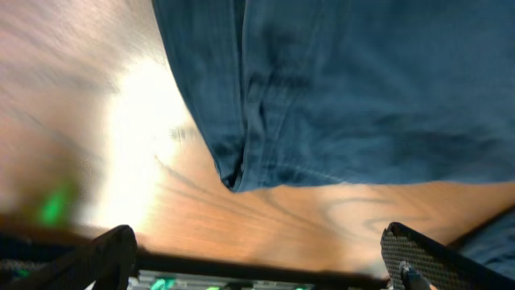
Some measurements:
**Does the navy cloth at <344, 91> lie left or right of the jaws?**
Right

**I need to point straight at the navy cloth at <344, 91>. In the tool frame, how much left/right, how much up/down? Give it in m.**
Right by 0.060 m / up by 0.026 m

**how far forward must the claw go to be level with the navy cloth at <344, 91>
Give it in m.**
0.111 m

